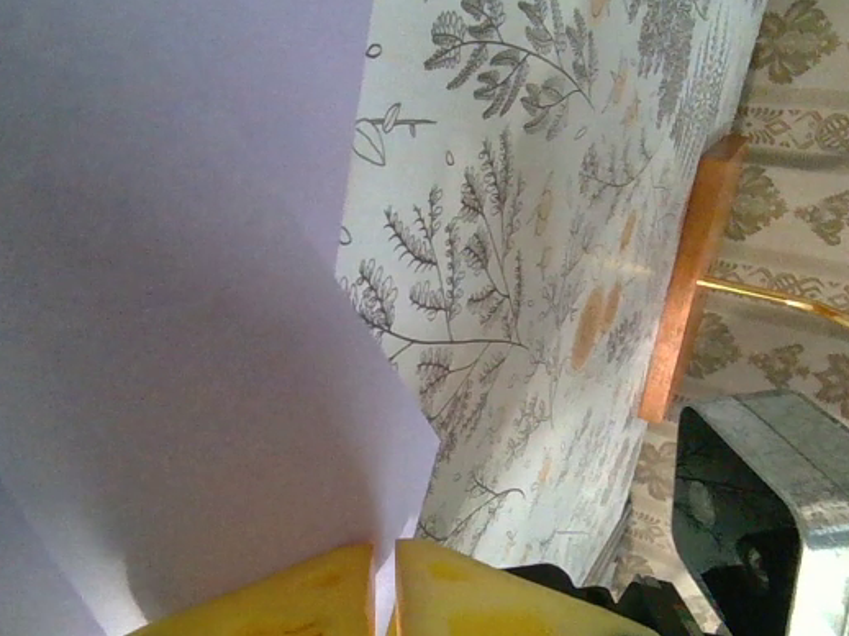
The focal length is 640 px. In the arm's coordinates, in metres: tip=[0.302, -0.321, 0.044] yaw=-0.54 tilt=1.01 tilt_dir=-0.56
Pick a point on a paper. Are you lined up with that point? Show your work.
Paper: pixel (97, 156)
Where the gripper would land if lowered vertically: (248, 507)
Offset right in the picture ~ -0.017 m
Offset up in the picture ~ 0.061 m
Picture right, in the arm's axes = (cos(yaw), sin(yaw)) = (cos(-0.54), sin(-0.54)) = (0.858, -0.514)
Picture up, in the arm's axes = (-sin(yaw), cos(yaw)) = (0.514, 0.858)
Move = offset right * picture right + offset up * picture up = -0.017 * (0.858, -0.514) + 0.061 * (0.514, 0.858) = (0.017, 0.061) m
Goal = tip + move = (0.302, -0.321) + (0.017, 0.061) = (0.319, -0.260) m
Distance to move = sqrt(0.017**2 + 0.061**2) = 0.063 m
Lined up (within 0.02 m)? 0.063 >= 0.02, so no
